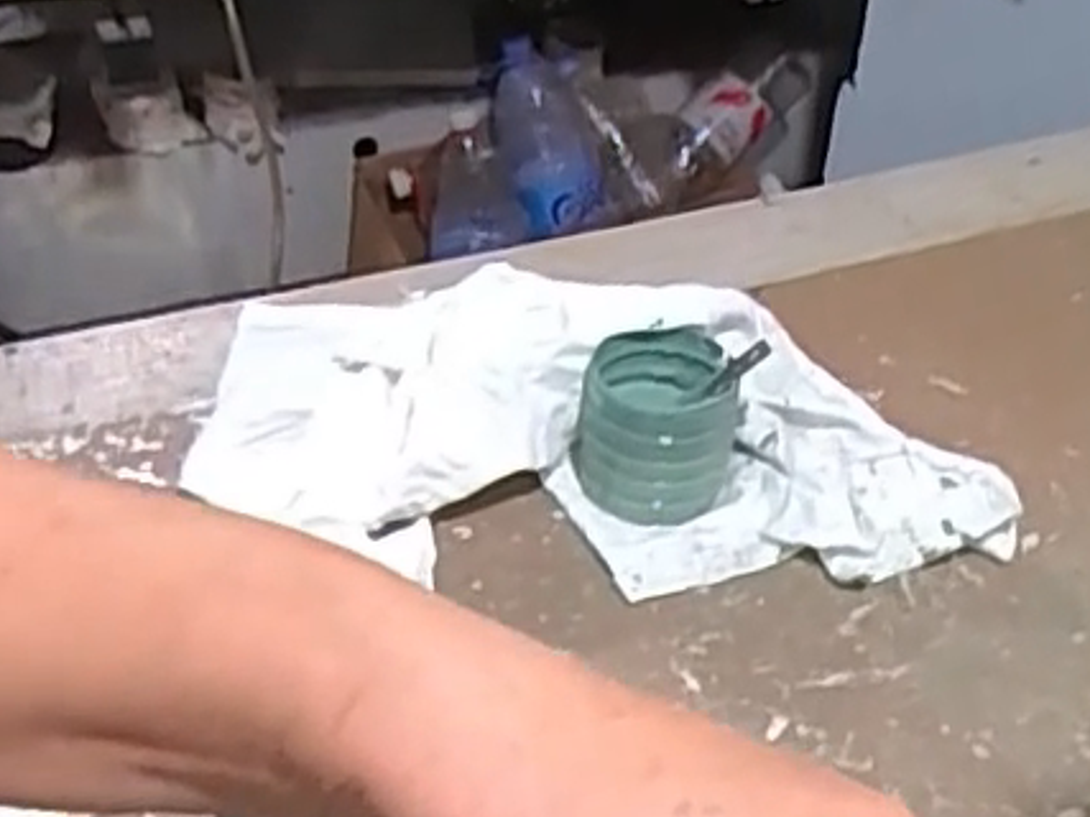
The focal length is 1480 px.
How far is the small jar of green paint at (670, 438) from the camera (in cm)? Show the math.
Endpoints: (672, 326), (671, 525)
Actual size ≈ 8.7 cm
Size in the image = √((672 − 671)² + (525 − 326)²) = 199 px
Distance = focal length × actual size / size in the image = 1480 × 8.7 / 199 = 64.7 cm
